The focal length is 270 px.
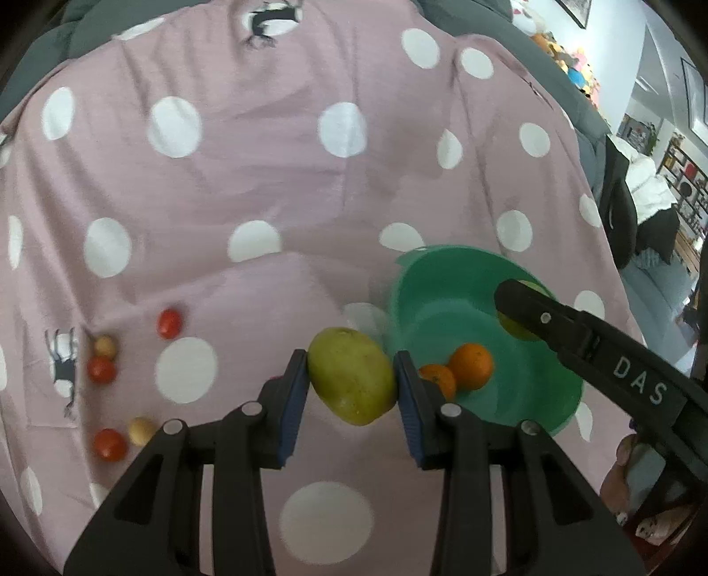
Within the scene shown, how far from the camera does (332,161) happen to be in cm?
31.0

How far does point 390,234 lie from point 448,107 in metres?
0.241

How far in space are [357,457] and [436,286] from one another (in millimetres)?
191

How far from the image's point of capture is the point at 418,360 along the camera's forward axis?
0.256 m

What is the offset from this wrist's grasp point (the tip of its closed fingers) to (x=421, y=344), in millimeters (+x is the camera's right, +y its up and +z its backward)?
(69, -20, -138)

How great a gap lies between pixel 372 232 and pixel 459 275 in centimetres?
14.9

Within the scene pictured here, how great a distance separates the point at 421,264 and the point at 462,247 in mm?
57

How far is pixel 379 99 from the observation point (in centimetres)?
27.8

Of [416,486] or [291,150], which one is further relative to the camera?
[291,150]

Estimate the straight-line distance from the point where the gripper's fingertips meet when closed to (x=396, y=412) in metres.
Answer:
0.090

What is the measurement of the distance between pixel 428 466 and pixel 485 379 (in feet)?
0.605

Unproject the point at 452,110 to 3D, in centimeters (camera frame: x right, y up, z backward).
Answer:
(16.6, 30.2, -36.5)

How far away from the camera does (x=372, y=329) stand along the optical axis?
0.850ft

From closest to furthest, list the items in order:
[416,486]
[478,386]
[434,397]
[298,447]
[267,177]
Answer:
1. [434,397]
2. [416,486]
3. [298,447]
4. [478,386]
5. [267,177]

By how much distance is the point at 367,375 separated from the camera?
102mm

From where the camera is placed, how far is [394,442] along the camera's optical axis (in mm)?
182

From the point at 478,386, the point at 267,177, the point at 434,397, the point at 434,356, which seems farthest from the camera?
the point at 267,177

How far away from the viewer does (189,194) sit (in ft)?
0.840

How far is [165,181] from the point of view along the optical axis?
0.233 meters

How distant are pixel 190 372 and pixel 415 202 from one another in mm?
375

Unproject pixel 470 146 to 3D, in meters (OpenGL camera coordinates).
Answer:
(0.197, 0.244, -0.387)

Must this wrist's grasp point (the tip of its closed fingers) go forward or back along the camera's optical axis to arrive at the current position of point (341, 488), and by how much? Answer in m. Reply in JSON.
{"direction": "forward", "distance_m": 0.037}

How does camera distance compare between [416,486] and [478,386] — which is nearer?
[416,486]

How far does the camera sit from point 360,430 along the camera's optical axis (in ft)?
0.650

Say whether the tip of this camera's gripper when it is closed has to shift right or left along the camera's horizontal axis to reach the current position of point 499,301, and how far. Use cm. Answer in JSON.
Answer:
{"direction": "right", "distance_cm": 7.5}

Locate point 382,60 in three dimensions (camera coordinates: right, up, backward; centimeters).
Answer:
(3.5, 28.4, -24.5)

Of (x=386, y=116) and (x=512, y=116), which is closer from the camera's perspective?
(x=386, y=116)
